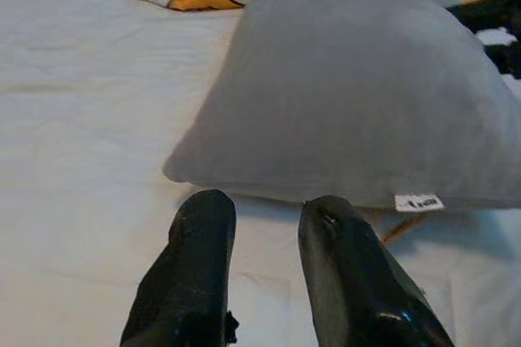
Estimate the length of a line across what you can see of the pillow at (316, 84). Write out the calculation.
True size ≈ 19.9 cm
Endpoints: (214, 84), (504, 84)
Apparent size = 504 − 214 = 290 px
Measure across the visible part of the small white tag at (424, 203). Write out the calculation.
True size ≈ 2.8 cm
Endpoints: (396, 203), (442, 203)
Apparent size = 442 − 396 = 46 px
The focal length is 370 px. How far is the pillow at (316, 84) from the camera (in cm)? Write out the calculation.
Distance from the camera = focal length × true size ÷ apparent size = 370 × 19.9 ÷ 290 = 25.4 cm
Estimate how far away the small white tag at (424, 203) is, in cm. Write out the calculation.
Distance from the camera = focal length × true size ÷ apparent size = 370 × 2.8 ÷ 46 = 22.5 cm
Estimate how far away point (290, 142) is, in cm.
25.4
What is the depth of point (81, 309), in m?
0.278
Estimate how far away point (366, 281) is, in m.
0.064
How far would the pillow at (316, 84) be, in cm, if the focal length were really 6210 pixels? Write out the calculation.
Distance from the camera = focal length × true size ÷ apparent size = 6210 × 19.9 ÷ 290 = 426.1 cm
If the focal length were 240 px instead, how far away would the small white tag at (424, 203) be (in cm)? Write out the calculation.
Distance from the camera = focal length × true size ÷ apparent size = 240 × 2.8 ÷ 46 = 14.6 cm
